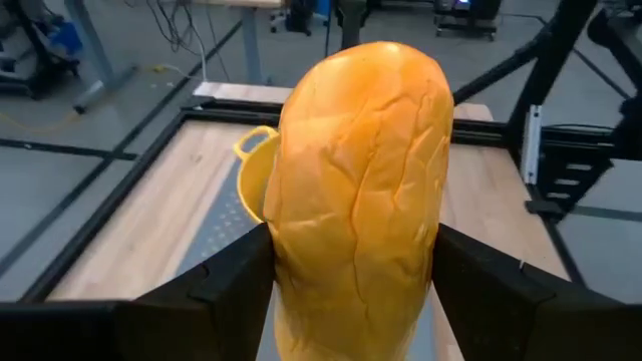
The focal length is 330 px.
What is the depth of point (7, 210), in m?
1.635
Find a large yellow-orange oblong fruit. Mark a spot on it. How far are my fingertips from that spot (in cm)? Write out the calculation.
Where the fingertips would meet: at (353, 240), depth ~ 11.0 cm
Large yellow-orange oblong fruit: at (357, 176), depth ~ 8.3 cm
Forward = object depth - fingertip depth = 8.3 - 11.0 = -2.7 cm
Right of the fingertips ~ -0.1 cm
Down from the fingertips ~ -2.1 cm
Distance = sqrt(forward**2 + right**2 + down**2) = sqrt((-2.7)**2 + (-0.1)**2 + (-2.1)**2) = 3.4 cm
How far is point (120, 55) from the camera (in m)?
3.000
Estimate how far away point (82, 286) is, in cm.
44.1
